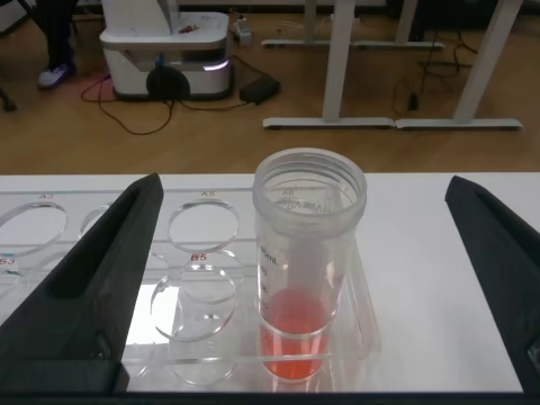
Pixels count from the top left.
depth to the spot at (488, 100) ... 182 centimeters
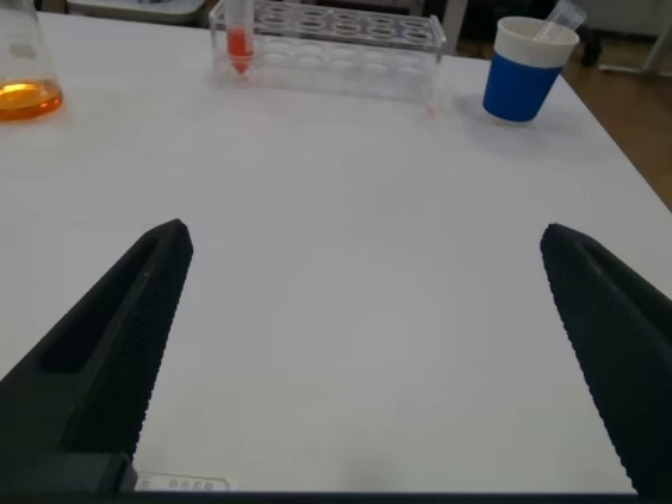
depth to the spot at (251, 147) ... 42 centimeters
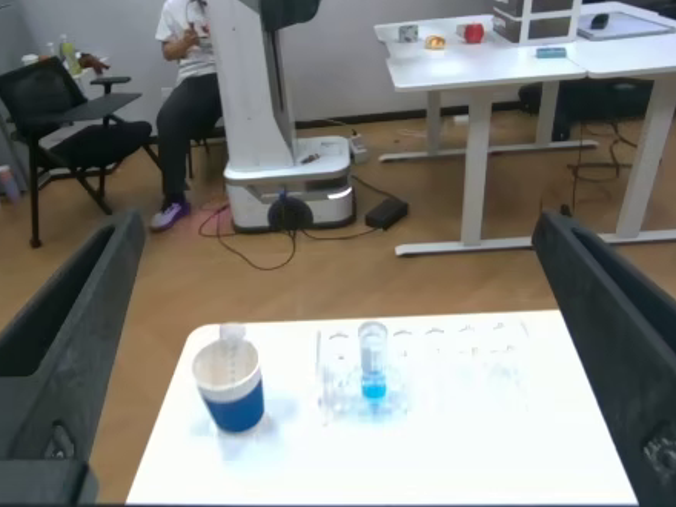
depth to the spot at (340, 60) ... 326 centimeters
